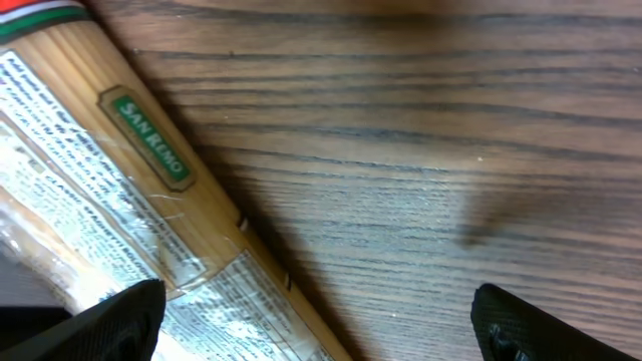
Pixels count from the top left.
(1) Give me the side offset to the packet at (121, 191), measured from the fingertips. Answer in mm. Roughly is fine.
Solution: left 61
